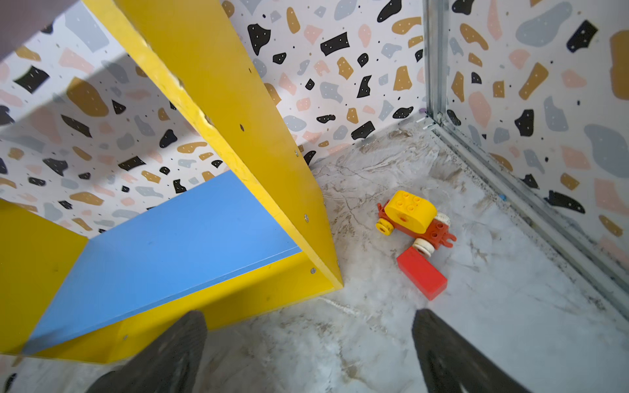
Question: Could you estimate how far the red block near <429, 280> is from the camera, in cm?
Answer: Around 27.8 centimeters.

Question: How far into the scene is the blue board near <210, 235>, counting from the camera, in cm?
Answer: Around 32.1 centimeters.

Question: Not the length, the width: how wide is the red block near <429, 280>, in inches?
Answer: Around 1.3 inches.

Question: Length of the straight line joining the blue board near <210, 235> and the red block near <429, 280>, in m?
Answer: Around 0.302 meters.

